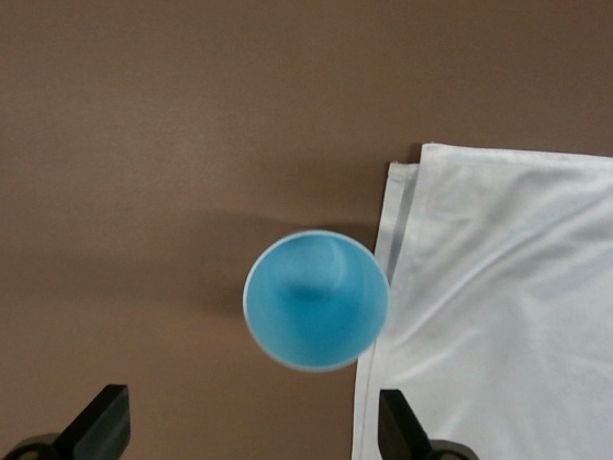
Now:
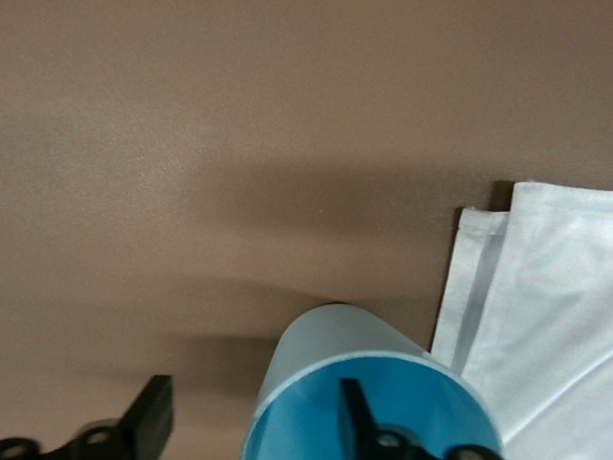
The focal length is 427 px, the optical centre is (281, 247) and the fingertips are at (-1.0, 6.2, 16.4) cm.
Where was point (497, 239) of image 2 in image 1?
[412, 183]
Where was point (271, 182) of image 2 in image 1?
[263, 148]
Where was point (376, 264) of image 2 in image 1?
[335, 201]
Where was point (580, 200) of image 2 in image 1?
[465, 155]
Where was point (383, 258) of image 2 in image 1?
[340, 197]
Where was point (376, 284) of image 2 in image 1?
[335, 215]
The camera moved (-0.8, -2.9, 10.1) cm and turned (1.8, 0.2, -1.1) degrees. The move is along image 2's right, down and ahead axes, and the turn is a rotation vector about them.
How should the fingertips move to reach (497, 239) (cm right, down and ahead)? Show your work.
Match in image 1: (412, 183)
Lens distortion: small
With the camera's turn undone = (412, 183) rotated by (-1.8, -0.2, 1.1) degrees = (411, 199)
Shift in x = 411 − 497 = -86 px
Pixels from centre = 411 − 281 = 130 px
Depth = (focal length × move right − pixels from centre × move ahead) ÷ shift = (427 × (-0.8) − 130 × 10.1) ÷ (-86) = (-341.6 − 1313) ÷ (-86) = -1654.6 ÷ (-86) = 19.2 cm
Right of the camera = (x − centre x) × depth ÷ focal length = (497 − 281) × 19.2 ÷ 427 = 9.7 cm
Down from the camera = (y − centre y) × depth ÷ focal length = (239 − 247) × 19.2 ÷ 427 = -0.4 cm
Offset = (right, down, depth) − fingertips = (9.7, -0.4, 19.2) − (-1.0, 6.2, 16.4) = (10.7, -6.6, 2.8) cm
Between the fingers? no
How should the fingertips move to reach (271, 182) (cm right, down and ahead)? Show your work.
Match in image 1: (263, 148)
Lens distortion: small
With the camera's turn undone = (263, 148) rotated by (-1.8, -0.2, 1.1) degrees = (263, 162)
Shift in y = 162 − 182 = -20 px
Pixels from centre = 162 − 247 = -85 px
Depth = (focal length × move down − pixels from centre × move ahead) ÷ shift = (427 × (-2.9) − (-85) × 10.1) ÷ (-20) = (-1238.3 − (-858.5)) ÷ (-20) = -379.8 ÷ (-20) = 19.0 cm
Right of the camera = (x − centre x) × depth ÷ focal length = (271 − 281) × 19.0 ÷ 427 = -0.4 cm
Down from the camera = (y − centre y) × depth ÷ focal length = (182 − 247) × 19.0 ÷ 427 = -2.9 cm
Offset = (right, down, depth) − fingertips = (-0.4, -2.9, 19.0) − (-1.0, 6.2, 16.4) = (0.6, -9.1, 2.6) cm
Between the fingers? no
